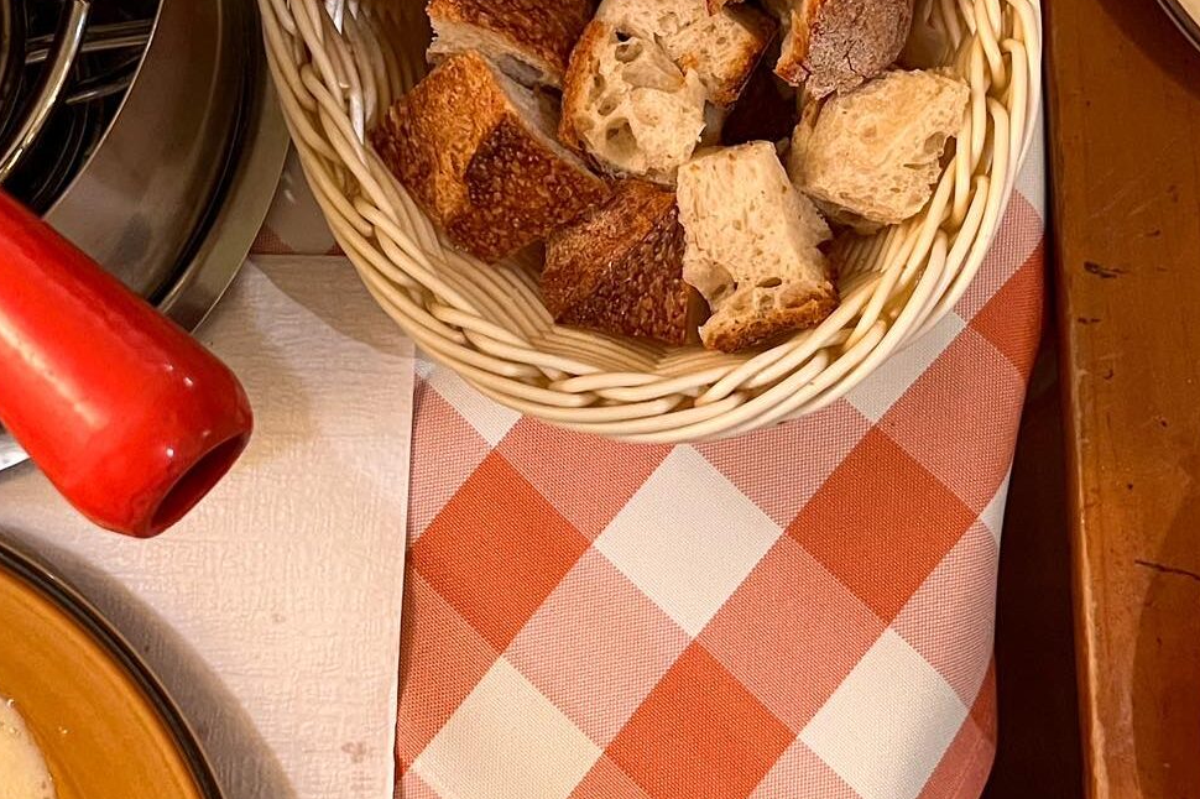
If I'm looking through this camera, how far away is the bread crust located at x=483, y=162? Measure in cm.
Somewhere near 48.1 centimetres.

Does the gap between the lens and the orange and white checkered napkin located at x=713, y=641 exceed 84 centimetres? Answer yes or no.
no

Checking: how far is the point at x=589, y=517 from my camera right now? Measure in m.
Estimated at 0.521 metres.

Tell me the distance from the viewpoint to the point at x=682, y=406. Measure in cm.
About 47.3 centimetres.

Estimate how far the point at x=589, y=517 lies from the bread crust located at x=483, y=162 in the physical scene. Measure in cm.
roughly 10.3 centimetres

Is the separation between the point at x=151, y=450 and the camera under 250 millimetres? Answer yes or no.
no

